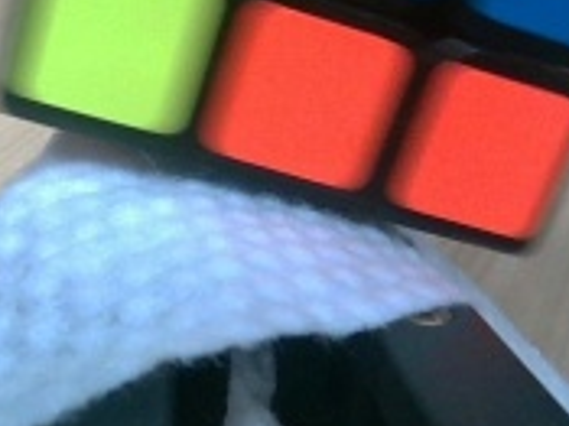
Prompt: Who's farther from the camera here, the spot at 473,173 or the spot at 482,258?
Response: the spot at 482,258

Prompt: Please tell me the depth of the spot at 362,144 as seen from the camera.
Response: 6.9 centimeters

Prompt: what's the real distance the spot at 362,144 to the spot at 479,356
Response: 2.3 centimeters

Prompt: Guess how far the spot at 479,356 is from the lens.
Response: 7.1 centimeters

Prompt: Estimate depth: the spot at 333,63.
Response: 6.5 centimeters

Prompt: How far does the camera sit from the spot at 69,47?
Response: 6.1 centimeters

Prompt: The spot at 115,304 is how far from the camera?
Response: 6.8 centimeters

